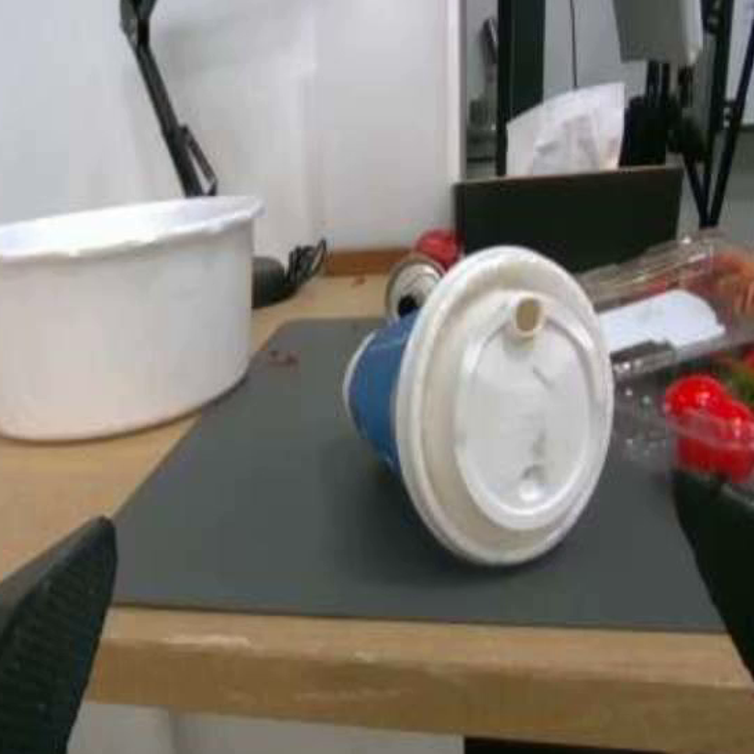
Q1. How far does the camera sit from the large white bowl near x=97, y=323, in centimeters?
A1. Its depth is about 38.1 centimeters.

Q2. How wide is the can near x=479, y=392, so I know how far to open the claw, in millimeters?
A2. It's about 87 millimeters across.

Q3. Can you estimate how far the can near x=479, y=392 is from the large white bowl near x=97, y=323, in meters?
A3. That's roughly 0.238 meters.

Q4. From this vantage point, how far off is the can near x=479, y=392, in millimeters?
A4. Around 235 millimeters.

